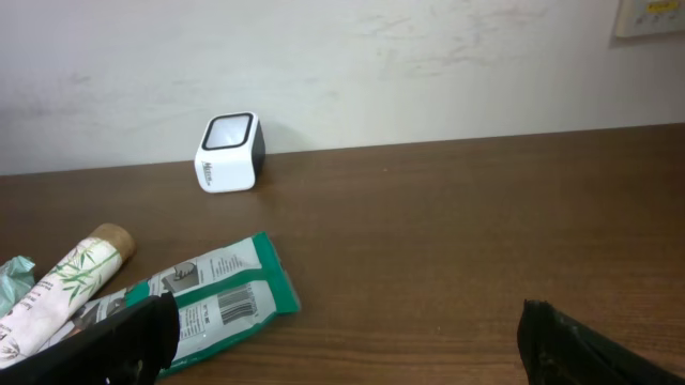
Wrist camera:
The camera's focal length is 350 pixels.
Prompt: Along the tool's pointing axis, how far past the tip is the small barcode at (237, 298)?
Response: 0.175 m

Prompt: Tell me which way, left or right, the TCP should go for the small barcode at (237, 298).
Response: left

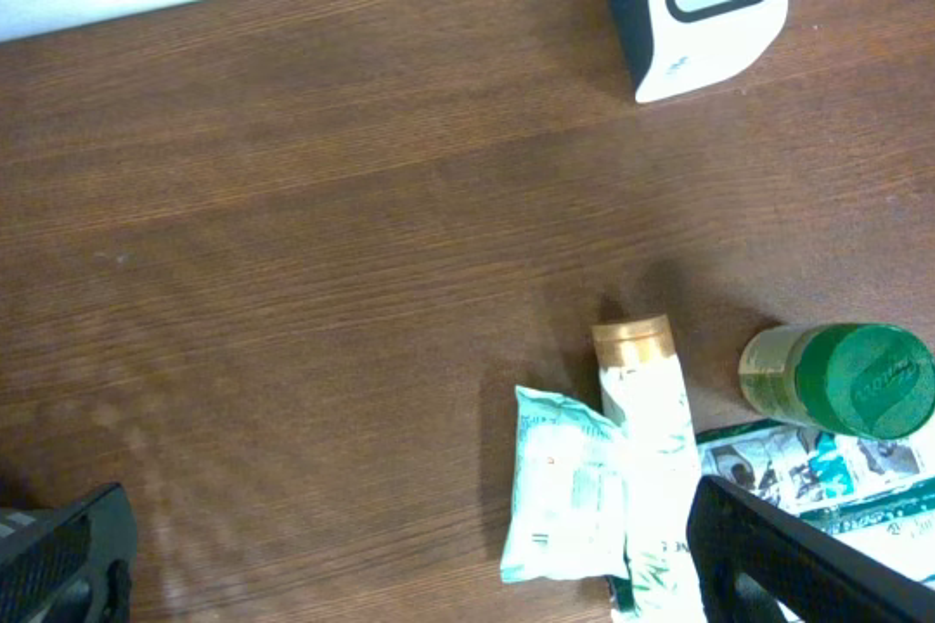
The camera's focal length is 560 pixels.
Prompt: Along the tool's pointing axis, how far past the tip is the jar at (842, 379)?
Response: 0.194 m

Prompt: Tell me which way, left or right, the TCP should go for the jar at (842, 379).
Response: right

